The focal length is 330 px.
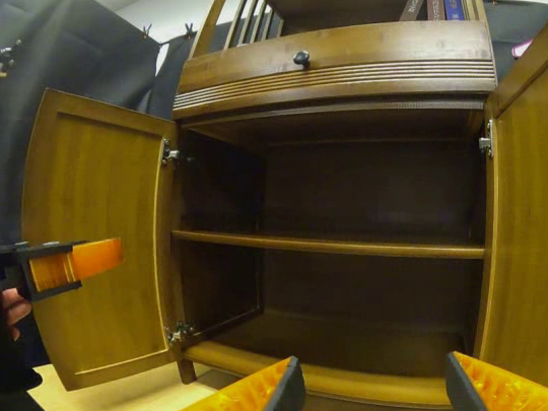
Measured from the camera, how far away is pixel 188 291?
427 mm

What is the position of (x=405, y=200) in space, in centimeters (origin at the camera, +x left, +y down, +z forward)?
(-20.0, -0.9, 46.8)

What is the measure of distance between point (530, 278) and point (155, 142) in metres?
0.395

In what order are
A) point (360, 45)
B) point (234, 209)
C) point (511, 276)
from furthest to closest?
point (234, 209) → point (360, 45) → point (511, 276)

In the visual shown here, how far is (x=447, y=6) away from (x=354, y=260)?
19.39 inches

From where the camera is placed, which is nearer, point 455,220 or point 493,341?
point 493,341

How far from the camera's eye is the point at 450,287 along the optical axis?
462mm

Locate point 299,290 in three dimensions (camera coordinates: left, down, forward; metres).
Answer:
(-0.041, 0.174, 0.567)

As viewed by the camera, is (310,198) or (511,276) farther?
(310,198)

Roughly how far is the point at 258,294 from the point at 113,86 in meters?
0.705

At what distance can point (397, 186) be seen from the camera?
0.472m

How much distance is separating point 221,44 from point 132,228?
558mm

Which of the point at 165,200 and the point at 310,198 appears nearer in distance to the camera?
the point at 165,200

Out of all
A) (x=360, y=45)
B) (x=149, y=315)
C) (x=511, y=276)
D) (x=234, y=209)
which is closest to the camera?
(x=511, y=276)

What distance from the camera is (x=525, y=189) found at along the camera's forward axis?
147 mm

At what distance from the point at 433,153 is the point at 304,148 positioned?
0.213m

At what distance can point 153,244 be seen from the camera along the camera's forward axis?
37.3 cm

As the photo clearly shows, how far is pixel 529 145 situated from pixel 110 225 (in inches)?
14.91

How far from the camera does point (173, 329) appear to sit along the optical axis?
0.382m

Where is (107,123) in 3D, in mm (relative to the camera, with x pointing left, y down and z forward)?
(190, -97, 315)

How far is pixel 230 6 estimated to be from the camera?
2.356 ft

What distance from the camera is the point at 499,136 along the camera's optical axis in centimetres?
19.1

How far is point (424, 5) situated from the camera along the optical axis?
36.5cm
